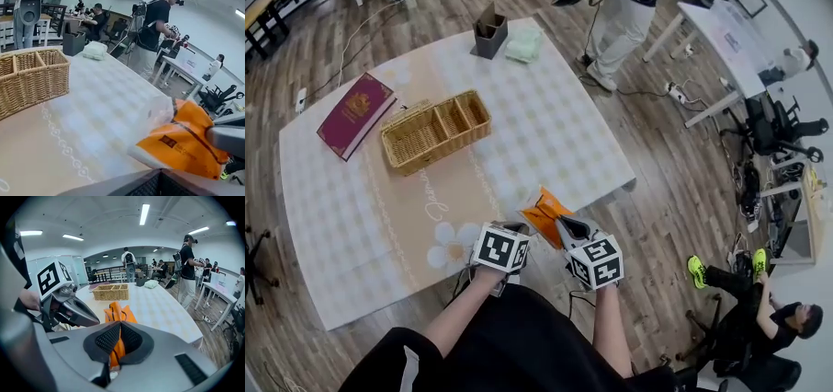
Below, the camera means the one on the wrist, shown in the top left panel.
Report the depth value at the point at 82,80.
The point at 82,80 lies at roughly 40.0 centimetres from the camera.
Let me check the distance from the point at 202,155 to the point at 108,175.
The real-world distance between the point at 202,155 and the point at 108,175 is approximately 16.2 centimetres.
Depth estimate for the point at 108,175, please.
The point at 108,175 appears at a camera distance of 16.9 centimetres.
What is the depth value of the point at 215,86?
The point at 215,86 lies at roughly 274.2 centimetres from the camera.
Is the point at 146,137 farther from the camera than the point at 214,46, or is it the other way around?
From the camera's viewpoint, the farther of the point at 146,137 and the point at 214,46 is the point at 214,46.
